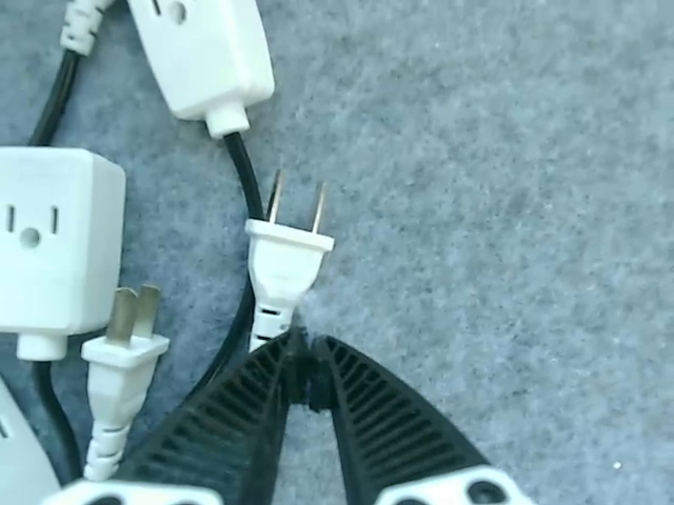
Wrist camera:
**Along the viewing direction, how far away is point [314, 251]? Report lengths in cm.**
13.0 cm.

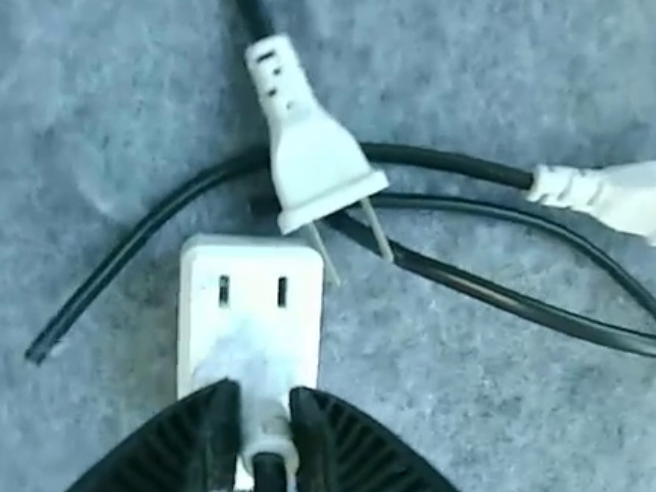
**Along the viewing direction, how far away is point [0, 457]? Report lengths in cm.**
13.4 cm.

